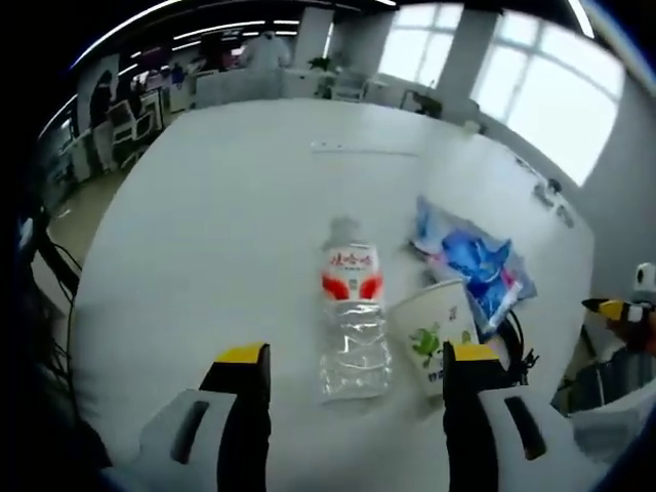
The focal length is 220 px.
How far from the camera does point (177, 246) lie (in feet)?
0.659

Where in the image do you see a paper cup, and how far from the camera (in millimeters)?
(439, 339), 136 millimeters

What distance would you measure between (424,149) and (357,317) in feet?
1.910

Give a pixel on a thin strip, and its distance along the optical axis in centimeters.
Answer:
(363, 149), 45.2 centimeters

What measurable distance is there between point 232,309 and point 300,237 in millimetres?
113

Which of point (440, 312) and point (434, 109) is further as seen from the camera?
point (434, 109)

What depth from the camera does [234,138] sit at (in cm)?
40.1

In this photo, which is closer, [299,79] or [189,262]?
[189,262]

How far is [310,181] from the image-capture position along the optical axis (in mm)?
325

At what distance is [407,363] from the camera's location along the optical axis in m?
0.174

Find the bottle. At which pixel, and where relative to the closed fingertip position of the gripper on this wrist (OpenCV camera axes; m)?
(352, 311), offset (0.005, -0.011, 0.020)

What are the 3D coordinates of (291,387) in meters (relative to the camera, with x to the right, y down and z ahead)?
(-0.046, 0.107, 0.144)

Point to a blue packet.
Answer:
(474, 269)

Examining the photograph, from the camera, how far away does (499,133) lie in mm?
1824

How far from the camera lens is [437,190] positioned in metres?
0.395

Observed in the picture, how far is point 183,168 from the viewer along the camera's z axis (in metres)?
0.303

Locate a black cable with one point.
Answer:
(515, 343)

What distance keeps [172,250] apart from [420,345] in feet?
0.906

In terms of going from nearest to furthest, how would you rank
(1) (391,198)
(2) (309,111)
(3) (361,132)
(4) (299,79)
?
(1) (391,198)
(3) (361,132)
(2) (309,111)
(4) (299,79)

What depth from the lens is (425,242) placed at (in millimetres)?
268

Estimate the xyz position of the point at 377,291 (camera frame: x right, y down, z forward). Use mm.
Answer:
(21, 28, 155)

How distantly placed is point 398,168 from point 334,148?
5.56 inches
